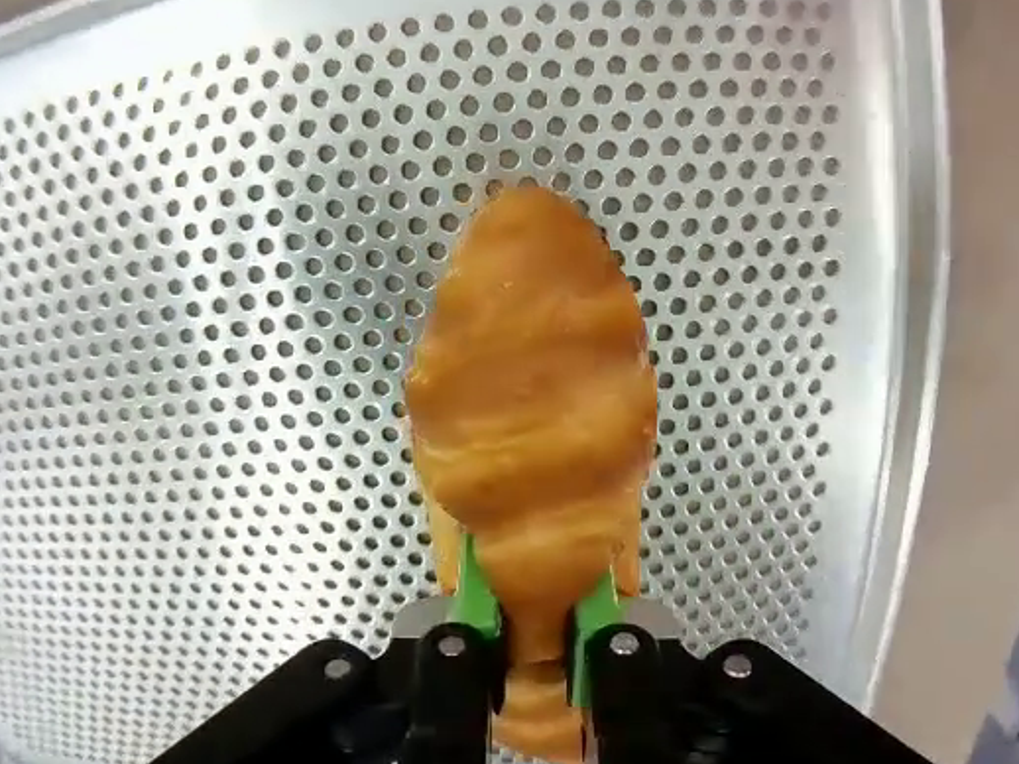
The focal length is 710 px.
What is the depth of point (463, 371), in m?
0.120
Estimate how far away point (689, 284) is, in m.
0.186
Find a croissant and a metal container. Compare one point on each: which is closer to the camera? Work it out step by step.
Croissant: at (528, 388), depth ≈ 11.9 cm
Metal container: at (191, 188), depth ≈ 16.9 cm
Comparison: 11.9 < 16.9
Closer: croissant
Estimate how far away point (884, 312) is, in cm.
18.9
